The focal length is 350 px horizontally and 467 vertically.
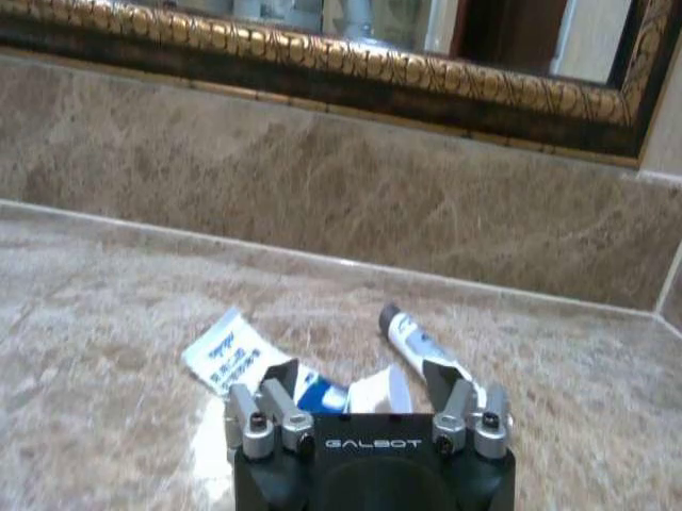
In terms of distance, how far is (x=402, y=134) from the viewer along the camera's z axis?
36.6 cm

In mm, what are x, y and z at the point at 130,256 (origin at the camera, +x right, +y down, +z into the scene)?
(-213, -5, 346)

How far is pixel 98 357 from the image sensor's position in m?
0.234

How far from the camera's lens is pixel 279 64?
350 millimetres

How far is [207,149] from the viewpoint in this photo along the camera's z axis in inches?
14.96

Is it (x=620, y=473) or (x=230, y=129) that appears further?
(x=230, y=129)

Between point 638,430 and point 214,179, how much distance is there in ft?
1.355

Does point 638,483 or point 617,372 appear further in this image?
point 617,372

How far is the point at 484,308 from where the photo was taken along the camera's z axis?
355 mm

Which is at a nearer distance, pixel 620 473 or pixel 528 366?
pixel 620 473

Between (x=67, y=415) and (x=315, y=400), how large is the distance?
0.462 feet

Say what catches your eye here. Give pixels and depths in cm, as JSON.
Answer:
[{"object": "backsplash", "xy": [320, 193], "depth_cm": 38.4}, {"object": "white-blue tube", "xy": [413, 343], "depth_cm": 26.1}]

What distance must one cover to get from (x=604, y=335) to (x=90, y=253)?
51.4cm

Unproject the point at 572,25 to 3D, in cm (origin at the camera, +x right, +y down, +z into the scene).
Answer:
(45.4, -35.3, 68.1)

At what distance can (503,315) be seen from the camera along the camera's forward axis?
0.347m

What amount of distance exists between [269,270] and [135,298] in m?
0.120

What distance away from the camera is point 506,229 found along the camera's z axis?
37.8 cm

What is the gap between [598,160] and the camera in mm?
361
